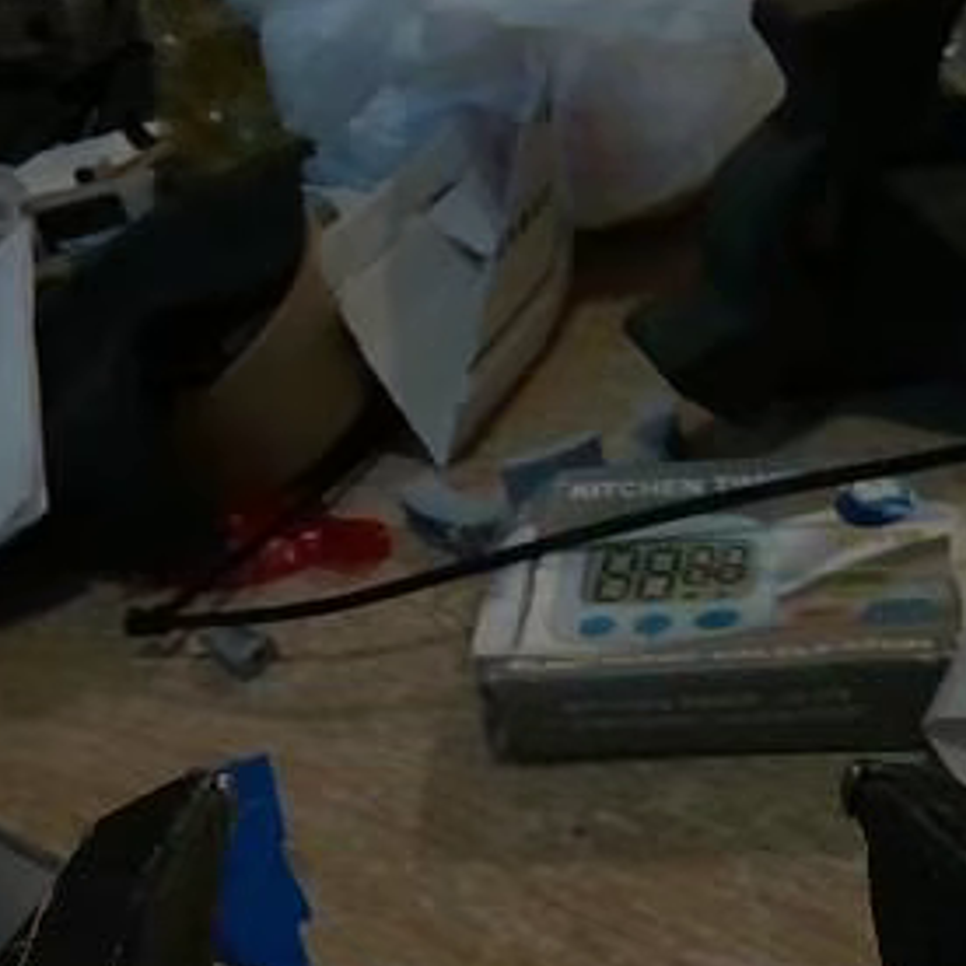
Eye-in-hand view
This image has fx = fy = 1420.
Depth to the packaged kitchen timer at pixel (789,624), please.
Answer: 0.229 m
